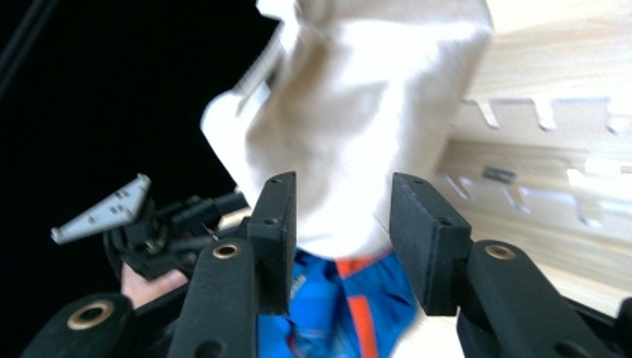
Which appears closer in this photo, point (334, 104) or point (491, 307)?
point (491, 307)

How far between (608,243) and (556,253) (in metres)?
0.029

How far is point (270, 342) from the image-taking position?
1.078 feet

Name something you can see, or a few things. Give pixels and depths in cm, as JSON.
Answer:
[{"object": "white cap", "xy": [358, 111], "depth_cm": 17.0}]

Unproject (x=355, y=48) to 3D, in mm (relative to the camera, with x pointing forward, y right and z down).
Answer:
(164, 20, -66)

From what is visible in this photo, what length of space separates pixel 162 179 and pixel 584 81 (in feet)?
3.904

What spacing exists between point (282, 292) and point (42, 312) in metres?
1.316

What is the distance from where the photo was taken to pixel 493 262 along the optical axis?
0.213 ft

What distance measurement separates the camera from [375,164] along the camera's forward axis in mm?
175

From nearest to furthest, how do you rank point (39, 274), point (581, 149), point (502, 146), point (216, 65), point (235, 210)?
point (581, 149) → point (502, 146) → point (235, 210) → point (39, 274) → point (216, 65)

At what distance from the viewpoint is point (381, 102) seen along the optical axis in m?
0.165

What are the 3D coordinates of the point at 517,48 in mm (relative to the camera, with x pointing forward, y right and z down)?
(308, 192, -125)

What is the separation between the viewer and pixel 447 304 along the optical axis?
0.251 ft

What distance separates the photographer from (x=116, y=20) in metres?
0.991

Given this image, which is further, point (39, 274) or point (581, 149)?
point (39, 274)

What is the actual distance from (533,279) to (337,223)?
0.443 ft

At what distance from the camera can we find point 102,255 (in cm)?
108.7

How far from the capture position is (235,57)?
126.1cm
